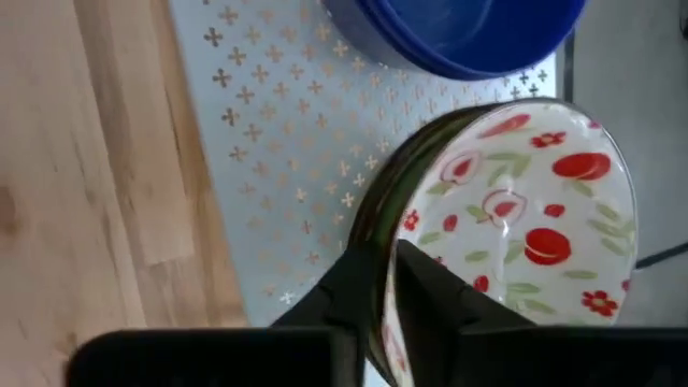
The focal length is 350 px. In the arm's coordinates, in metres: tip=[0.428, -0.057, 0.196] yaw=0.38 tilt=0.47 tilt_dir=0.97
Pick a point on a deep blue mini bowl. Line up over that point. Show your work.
Deep blue mini bowl: at (467, 39)
Where the gripper would land: (318, 218)
Offset right in the picture ~ 0.072 m
Offset up in the picture ~ 0.090 m
Picture right, in the arm's axes = (cos(yaw), sin(yaw)) = (cos(0.38), sin(0.38)) = (0.929, 0.371)
Picture up, in the arm's axes = (-sin(yaw), cos(yaw)) = (-0.371, 0.929)
Move = offset right * picture right + offset up * picture up = 0.072 * (0.929, 0.371) + 0.090 * (-0.371, 0.929) = (0.033, 0.110) m
Goal = tip + move = (0.428, -0.057) + (0.033, 0.110) = (0.461, 0.053) m
Length of the move = sqrt(0.033**2 + 0.110**2) = 0.115 m
Lined up before the move (within 0.02 m)? 0.115 >= 0.02, so no
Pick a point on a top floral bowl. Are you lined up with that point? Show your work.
Top floral bowl: at (519, 215)
Where the gripper would land: (318, 218)
Offset right in the picture ~ 0.079 m
Offset up in the picture ~ 0.004 m
Picture right, in the arm's axes = (cos(yaw), sin(yaw)) = (cos(0.38), sin(0.38)) = (0.929, 0.371)
Picture up, in the arm's axes = (-sin(yaw), cos(yaw)) = (-0.371, 0.929)
Move = offset right * picture right + offset up * picture up = 0.079 * (0.929, 0.371) + 0.004 * (-0.371, 0.929) = (0.072, 0.033) m
Goal = tip + move = (0.428, -0.057) + (0.072, 0.033) = (0.500, -0.024) m
Length of the move = sqrt(0.072**2 + 0.033**2) = 0.079 m
Lined up (within 0.02 m)? 0.079 >= 0.02, so no
